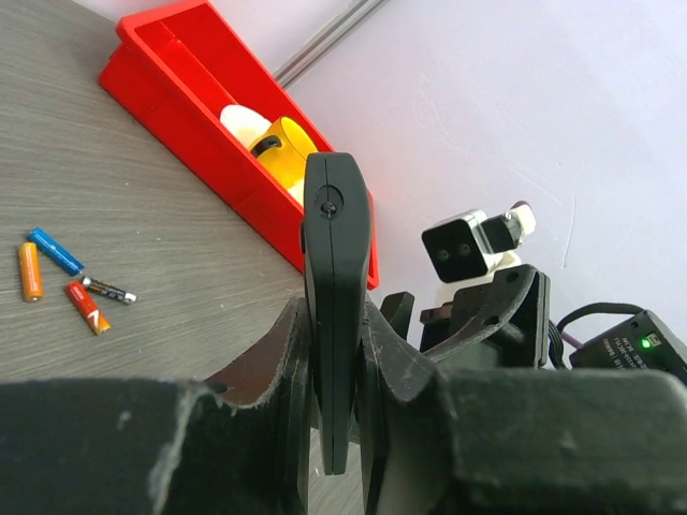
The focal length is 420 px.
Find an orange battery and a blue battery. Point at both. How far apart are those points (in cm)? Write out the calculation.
Orange battery: pixel (75, 290), depth ≈ 30.2 cm
Blue battery: pixel (39, 236), depth ≈ 30.0 cm
Offset across the image ≈ 4.6 cm
Depth offset = 30.2 − 30.0 = 0.2 cm
Total distance = √(offset across the image² + depth offset²) = √(4.6² + 0.2²) = 4.6 cm
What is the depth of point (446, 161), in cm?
75.9
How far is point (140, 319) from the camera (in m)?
0.344
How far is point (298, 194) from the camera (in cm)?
63.7
